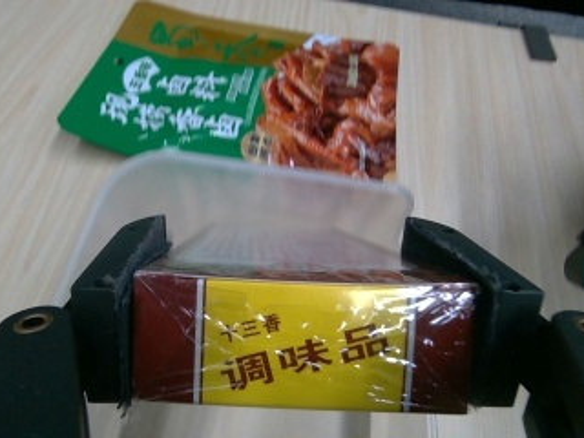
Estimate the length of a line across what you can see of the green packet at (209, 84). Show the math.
Actual size ≈ 22.9 cm
Edges: (89, 73), (394, 103)
Apparent size = √((394 − 89)² + (103 − 73)²) = 306 px
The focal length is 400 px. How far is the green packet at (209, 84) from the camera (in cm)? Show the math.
Depth = focal length × actual size ÷ apparent size = 400 × 22.9 ÷ 306 = 29.9 cm
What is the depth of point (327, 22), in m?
0.351
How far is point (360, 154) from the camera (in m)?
0.271
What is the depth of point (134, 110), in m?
0.282
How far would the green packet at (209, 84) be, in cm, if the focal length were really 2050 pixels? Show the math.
Depth = focal length × actual size ÷ apparent size = 2050 × 22.9 ÷ 306 = 153.4 cm
